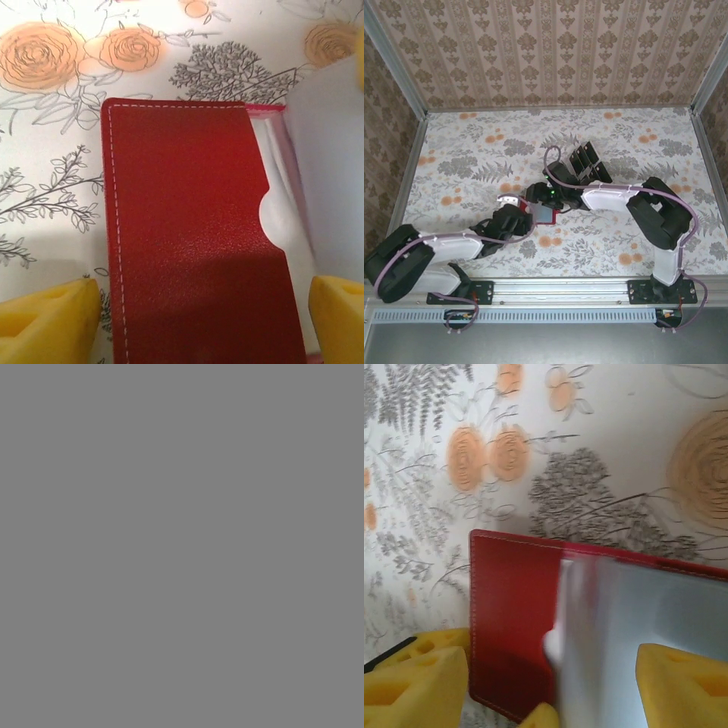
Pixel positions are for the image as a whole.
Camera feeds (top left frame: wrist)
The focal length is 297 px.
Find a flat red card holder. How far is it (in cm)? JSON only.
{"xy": [190, 243], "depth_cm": 9.7}
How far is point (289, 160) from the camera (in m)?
0.124
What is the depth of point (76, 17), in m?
0.142
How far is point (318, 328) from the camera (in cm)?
8.8
